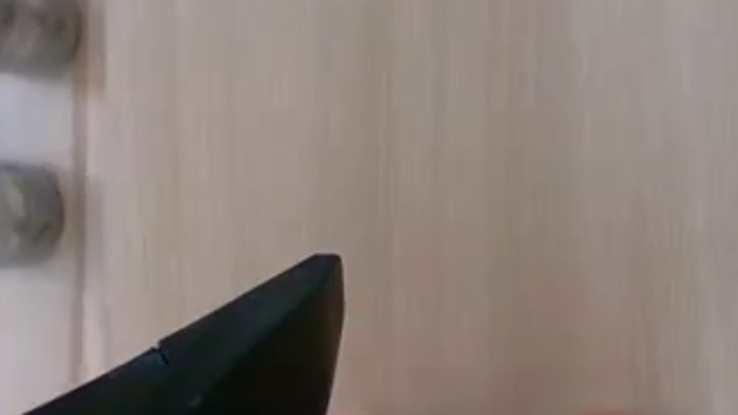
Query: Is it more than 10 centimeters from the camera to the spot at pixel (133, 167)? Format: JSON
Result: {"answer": true}
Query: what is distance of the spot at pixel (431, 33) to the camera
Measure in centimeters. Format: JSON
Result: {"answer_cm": 21.7}
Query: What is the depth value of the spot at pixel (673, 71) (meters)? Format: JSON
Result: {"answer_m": 0.198}
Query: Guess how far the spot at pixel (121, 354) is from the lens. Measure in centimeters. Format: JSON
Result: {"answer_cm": 24.8}
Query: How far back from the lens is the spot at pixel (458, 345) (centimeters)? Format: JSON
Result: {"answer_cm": 21.8}
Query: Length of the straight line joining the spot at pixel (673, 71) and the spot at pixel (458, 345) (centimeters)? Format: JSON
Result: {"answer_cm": 10.1}
